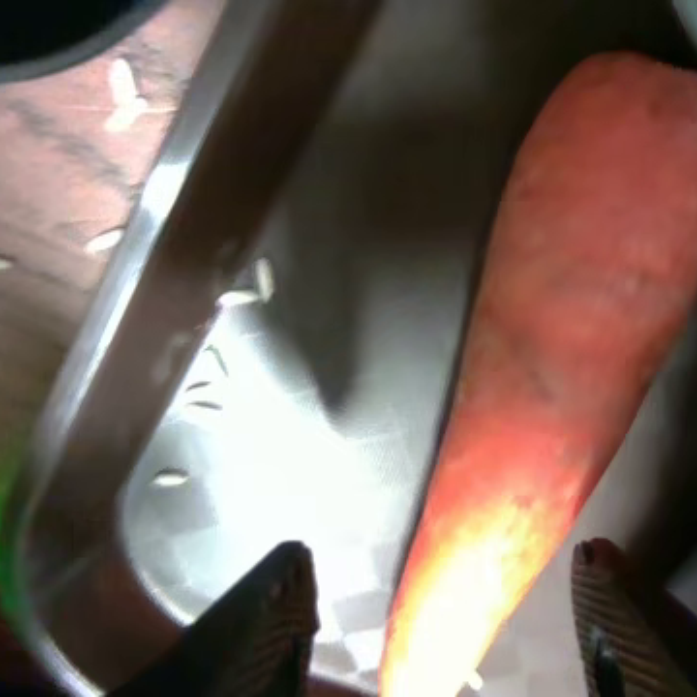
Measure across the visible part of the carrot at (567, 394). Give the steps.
True size ≈ 2.6 cm
Endpoints: (464, 357), (632, 417)
Size in the image = √((632 − 464)² + (417 − 357)²) = 178 px
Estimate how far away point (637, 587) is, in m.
0.07
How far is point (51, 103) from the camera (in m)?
0.09
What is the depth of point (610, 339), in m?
0.08
